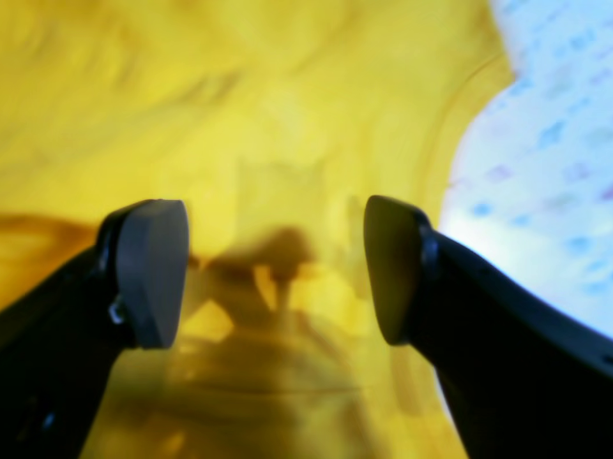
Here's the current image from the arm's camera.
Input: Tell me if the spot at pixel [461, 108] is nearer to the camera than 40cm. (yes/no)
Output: yes
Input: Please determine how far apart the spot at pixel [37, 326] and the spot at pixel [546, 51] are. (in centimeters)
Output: 26cm
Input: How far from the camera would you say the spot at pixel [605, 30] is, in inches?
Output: 9in
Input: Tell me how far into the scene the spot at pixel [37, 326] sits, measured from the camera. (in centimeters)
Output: 6cm
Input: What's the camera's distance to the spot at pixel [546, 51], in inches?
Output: 8in
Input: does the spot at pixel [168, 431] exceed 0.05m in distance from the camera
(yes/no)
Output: yes
